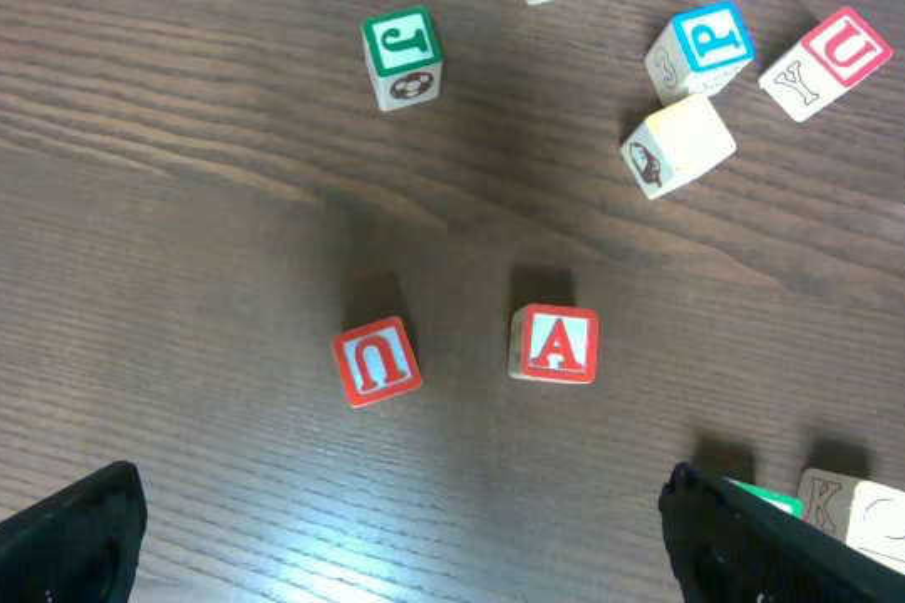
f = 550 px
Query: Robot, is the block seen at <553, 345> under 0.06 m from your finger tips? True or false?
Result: False
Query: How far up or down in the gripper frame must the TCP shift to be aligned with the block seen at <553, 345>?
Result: 0.040 m down
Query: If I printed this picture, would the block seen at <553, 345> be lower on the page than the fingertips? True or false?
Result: False
